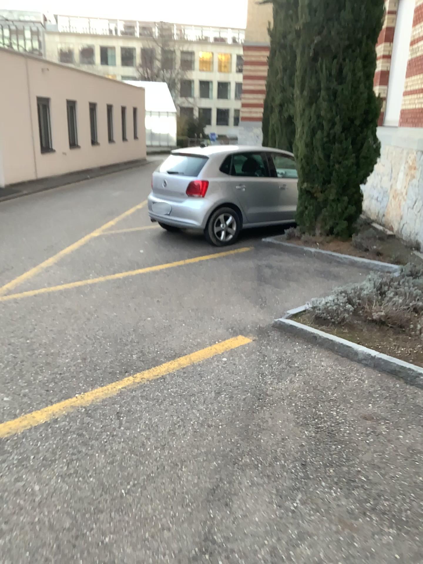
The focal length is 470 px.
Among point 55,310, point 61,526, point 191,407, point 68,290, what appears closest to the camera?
point 61,526

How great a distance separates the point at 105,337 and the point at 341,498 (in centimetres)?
222

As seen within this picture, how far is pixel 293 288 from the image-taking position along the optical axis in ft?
16.0

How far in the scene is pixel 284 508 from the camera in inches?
81.3

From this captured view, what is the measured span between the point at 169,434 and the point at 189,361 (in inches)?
33.1

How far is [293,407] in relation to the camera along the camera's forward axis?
9.26 feet

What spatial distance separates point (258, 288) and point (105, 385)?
2.32m

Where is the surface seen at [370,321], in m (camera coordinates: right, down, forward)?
(1.31, 0.38, 3.88)

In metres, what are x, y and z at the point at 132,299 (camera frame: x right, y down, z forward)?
(-0.76, 0.23, 4.58)

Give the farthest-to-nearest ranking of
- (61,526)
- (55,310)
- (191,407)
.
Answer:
(55,310) > (191,407) > (61,526)

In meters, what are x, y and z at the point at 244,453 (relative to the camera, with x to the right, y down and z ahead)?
(0.17, 0.91, 2.42)

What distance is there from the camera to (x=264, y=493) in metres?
2.15

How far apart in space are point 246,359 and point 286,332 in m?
0.57

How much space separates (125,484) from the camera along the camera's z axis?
219cm

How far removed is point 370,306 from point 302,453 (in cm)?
191

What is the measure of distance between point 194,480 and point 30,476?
0.77m

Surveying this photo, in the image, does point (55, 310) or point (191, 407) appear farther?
point (55, 310)

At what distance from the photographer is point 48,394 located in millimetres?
2930

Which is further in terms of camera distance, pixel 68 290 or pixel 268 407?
pixel 68 290

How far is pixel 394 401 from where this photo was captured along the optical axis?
2.88 m

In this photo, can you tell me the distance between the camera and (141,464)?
2.32 meters

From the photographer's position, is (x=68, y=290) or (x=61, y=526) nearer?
(x=61, y=526)

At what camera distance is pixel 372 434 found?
8.41 ft
